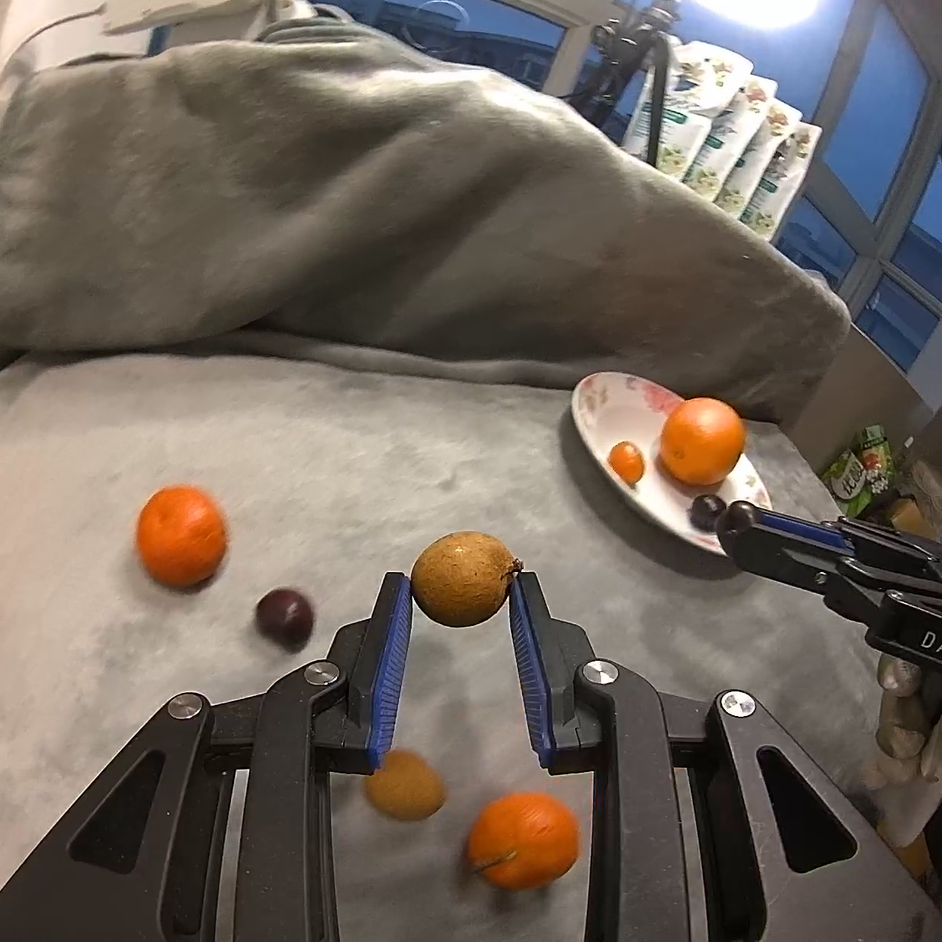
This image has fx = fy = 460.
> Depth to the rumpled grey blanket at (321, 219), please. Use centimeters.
21.5 cm
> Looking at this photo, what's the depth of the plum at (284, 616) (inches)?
6.1 in
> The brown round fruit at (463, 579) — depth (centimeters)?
11.5 cm
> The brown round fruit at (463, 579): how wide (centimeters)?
2.9 cm
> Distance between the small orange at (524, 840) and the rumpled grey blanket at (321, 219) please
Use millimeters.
289 mm
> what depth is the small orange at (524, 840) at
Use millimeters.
106 mm
